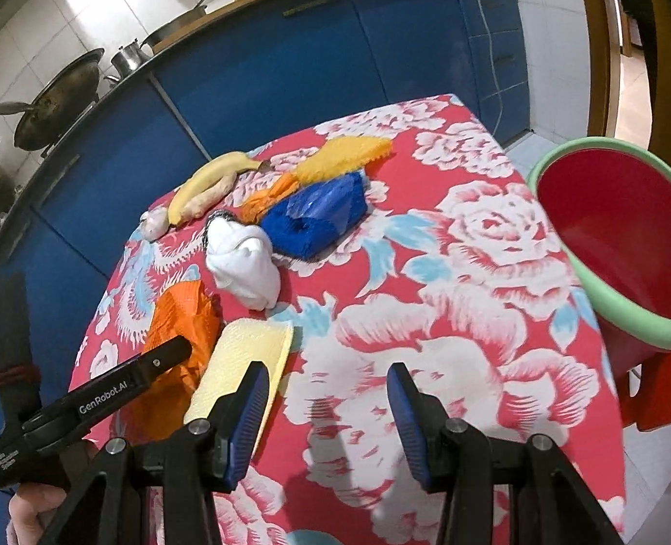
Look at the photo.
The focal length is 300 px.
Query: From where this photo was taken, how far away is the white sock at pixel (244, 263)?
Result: The white sock at pixel (244, 263) is at a depth of 17.6cm.
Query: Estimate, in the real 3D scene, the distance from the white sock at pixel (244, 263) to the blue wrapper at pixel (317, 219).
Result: From the white sock at pixel (244, 263) to the blue wrapper at pixel (317, 219) it is 6.5cm.
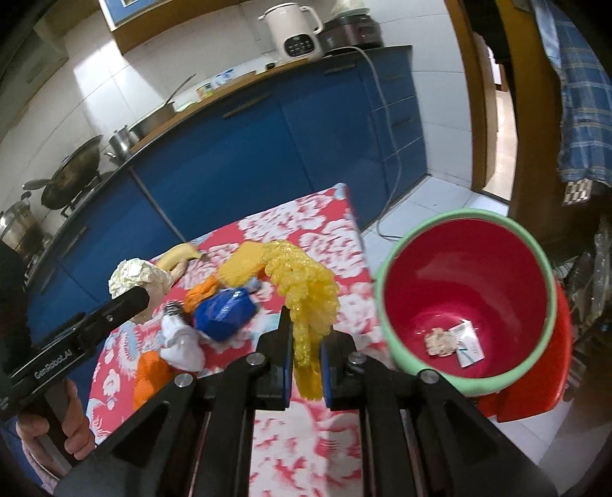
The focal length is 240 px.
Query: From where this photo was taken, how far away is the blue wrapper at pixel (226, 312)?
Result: The blue wrapper at pixel (226, 312) is at a depth of 25.7cm.
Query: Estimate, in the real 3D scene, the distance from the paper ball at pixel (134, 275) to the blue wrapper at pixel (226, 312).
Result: From the paper ball at pixel (134, 275) to the blue wrapper at pixel (226, 312) it is 13.1cm.
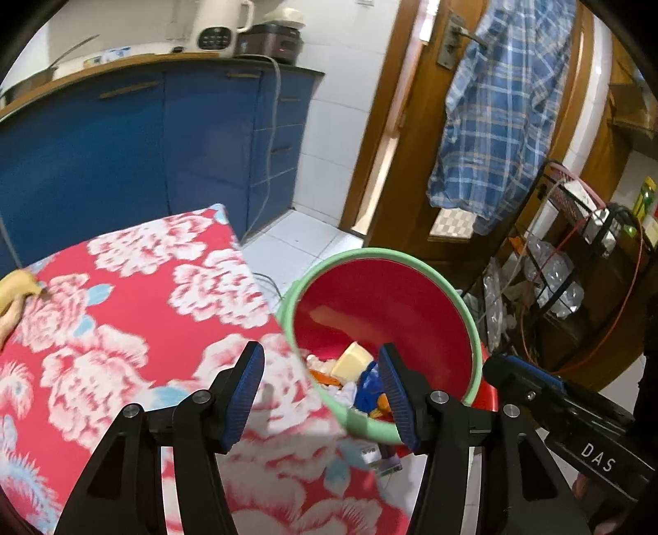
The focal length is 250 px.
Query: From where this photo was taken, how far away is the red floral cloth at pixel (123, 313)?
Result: The red floral cloth at pixel (123, 313) is at a depth of 18.6cm.
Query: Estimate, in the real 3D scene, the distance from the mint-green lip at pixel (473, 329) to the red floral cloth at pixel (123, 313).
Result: From the mint-green lip at pixel (473, 329) to the red floral cloth at pixel (123, 313) it is 39.4cm.
